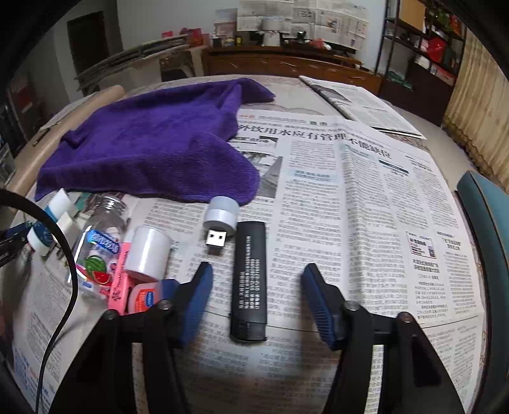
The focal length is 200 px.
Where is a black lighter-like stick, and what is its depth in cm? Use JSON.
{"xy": [250, 280], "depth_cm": 11.1}
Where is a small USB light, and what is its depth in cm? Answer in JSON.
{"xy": [221, 216], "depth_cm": 12.5}
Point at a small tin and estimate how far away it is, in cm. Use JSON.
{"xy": [143, 298], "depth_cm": 9.4}
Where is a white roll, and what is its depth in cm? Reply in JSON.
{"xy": [148, 252], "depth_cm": 10.5}
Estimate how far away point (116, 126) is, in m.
0.26
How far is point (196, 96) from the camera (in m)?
0.27
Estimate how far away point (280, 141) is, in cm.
21.2
